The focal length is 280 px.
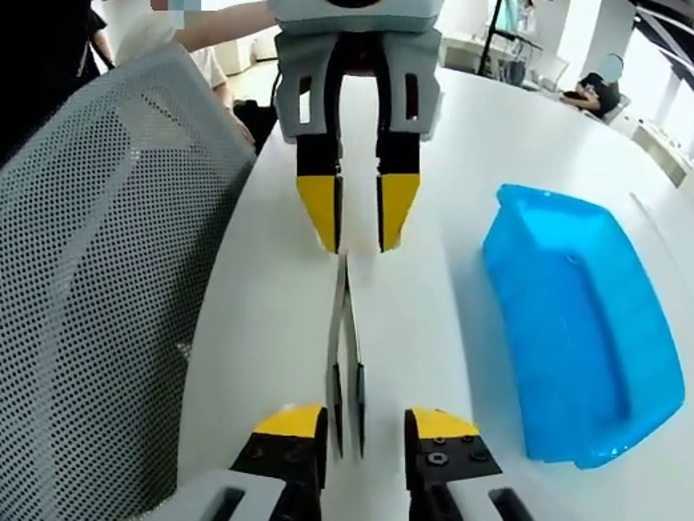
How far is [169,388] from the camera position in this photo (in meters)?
0.15

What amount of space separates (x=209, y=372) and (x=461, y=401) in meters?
0.14

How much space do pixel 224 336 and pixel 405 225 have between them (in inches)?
5.65

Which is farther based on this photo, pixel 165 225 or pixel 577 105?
pixel 577 105

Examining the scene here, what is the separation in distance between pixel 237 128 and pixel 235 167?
0.04m

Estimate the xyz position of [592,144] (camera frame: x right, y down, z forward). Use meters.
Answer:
(0.500, -0.260, 0.384)

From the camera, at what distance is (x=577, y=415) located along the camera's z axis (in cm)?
7.5

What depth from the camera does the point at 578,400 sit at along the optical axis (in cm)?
7.6

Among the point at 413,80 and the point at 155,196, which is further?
the point at 155,196

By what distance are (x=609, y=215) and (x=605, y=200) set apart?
0.17 metres

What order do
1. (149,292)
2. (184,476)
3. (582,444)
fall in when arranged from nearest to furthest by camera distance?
1. (582,444)
2. (184,476)
3. (149,292)

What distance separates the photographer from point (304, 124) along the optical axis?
13.1cm

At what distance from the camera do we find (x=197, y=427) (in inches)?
4.53

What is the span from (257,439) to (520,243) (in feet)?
0.51

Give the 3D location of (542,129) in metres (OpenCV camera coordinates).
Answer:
(0.335, -0.240, 0.369)

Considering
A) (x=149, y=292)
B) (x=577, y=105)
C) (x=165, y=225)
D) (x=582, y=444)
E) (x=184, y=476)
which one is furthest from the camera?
(x=577, y=105)

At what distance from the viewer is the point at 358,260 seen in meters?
0.18

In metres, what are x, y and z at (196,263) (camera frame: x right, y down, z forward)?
(-0.122, 0.000, 0.205)

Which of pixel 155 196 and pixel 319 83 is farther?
pixel 155 196

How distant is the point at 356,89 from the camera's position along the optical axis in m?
0.40

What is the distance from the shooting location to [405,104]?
4.90 inches

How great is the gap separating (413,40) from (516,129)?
0.34m

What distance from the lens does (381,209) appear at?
148 millimetres
